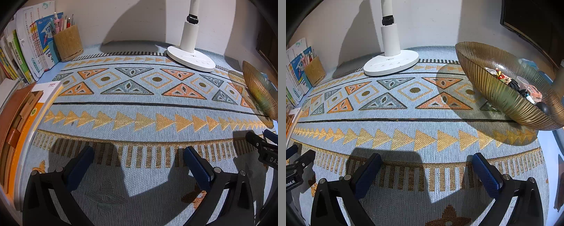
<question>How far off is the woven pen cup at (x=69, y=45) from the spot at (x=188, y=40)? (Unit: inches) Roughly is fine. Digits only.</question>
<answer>15</answer>
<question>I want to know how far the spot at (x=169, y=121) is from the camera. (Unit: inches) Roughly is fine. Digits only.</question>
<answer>5</answer>
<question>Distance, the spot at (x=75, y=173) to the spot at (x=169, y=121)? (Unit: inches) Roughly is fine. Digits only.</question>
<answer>5</answer>
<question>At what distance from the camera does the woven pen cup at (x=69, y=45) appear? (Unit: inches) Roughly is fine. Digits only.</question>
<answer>9</answer>
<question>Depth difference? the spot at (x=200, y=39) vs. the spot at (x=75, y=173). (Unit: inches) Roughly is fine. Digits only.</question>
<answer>8</answer>
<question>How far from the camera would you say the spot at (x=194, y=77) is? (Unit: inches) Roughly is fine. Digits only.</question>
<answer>8</answer>
